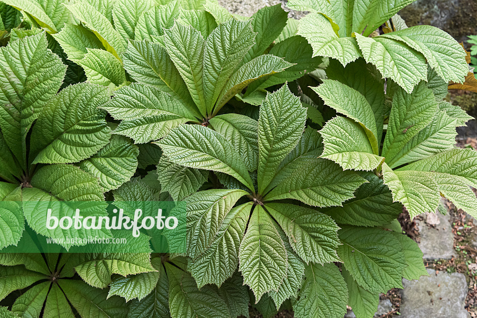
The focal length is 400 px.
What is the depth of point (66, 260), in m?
0.786
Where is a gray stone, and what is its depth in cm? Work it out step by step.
Position in the image: (436, 239)
Endpoints: (436, 213), (439, 258)
Apparent size = sqrt((439 - 436)**2 + (258 - 213)**2) = 45 px
Actual size ~ 12.8 cm
Distance = focal length * actual size / apparent size = 400 * 12.8 / 45 = 113.8 cm
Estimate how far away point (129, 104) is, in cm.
77.1
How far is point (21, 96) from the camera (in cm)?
75.0
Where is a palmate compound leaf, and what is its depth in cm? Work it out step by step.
Position in the image: (278, 132)
Endpoints: (262, 192), (287, 87)
Apparent size = sqrt((287 - 262)**2 + (192 - 87)**2) = 108 px
Actual size ~ 20.6 cm
Distance = focal length * actual size / apparent size = 400 * 20.6 / 108 = 76.3 cm
